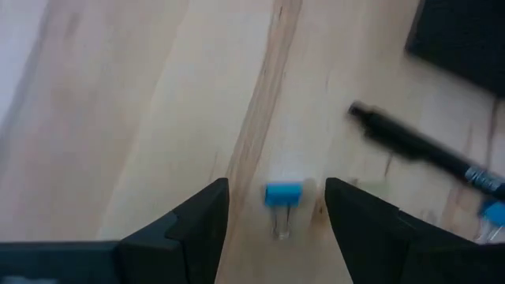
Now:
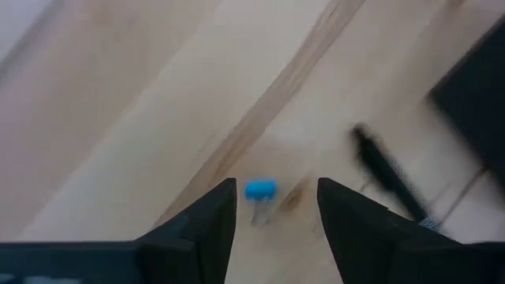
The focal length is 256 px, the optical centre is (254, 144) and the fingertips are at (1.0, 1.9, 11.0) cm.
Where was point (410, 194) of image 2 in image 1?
[440, 151]
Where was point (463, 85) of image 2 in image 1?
[430, 30]
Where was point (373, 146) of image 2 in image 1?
[379, 118]
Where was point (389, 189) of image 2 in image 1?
[415, 156]
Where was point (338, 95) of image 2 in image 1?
[321, 83]
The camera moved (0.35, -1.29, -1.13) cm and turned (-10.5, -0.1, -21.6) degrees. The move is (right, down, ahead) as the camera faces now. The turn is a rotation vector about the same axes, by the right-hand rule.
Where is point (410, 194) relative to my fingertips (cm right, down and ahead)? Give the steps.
Same point in image 1: (440, 151)
Lens distortion: small
With the camera's turn undone = (440, 151) rotated by (10.5, 0.1, 21.6) degrees = (431, 173)
Parallax in x = 431 - 410 = 21 px
Pixels from centre = 431 - 254 = 177 px
Depth = (focal length * move right - pixels from centre * move ahead) / parallax = (256 * 0.35 - 177 * (-1.13)) / 21 = (89.6 - (-200.01)) / 21 = 289.61 / 21 = 13.8 cm
Right of the camera = (x - centre x) * depth / focal length = (410 - 254) * 13.8 / 256 = 8.4 cm
Down from the camera = (y - centre y) * depth / focal length = (194 - 144) * 13.8 / 256 = 2.7 cm
From the fingertips = (right, down, depth) - fingertips = (8.4, 2.7, 13.8) - (1.0, 1.9, 11.0) = (7.4, 0.8, 2.8) cm
If I closed now, would that point be between the fingertips? no
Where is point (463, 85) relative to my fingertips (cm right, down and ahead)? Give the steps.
Same point in image 1: (430, 30)
Lens distortion: small
With the camera's turn undone = (430, 30) rotated by (10.5, 0.1, 21.6) degrees = (486, 52)
Parallax in y = 52 - 85 = -33 px
Pixels from centre = 52 - 144 = -92 px
Depth = (focal length * move down - pixels from centre * move ahead) / parallax = (256 * (-1.29) - (-92) * (-1.13)) / (-33) = (-330.24 - 103.96) / (-33) = -434.2 / (-33) = 13.2 cm
Right of the camera = (x - centre x) * depth / focal length = (463 - 254) * 13.2 / 256 = 10.8 cm
Down from the camera = (y - centre y) * depth / focal length = (85 - 144) * 13.2 / 256 = -3.0 cm
From the fingertips = (right, down, depth) - fingertips = (10.8, -3.0, 13.2) - (1.0, 1.9, 11.0) = (9.8, -4.9, 2.2) cm
If I closed now, would that point be between the fingertips? no
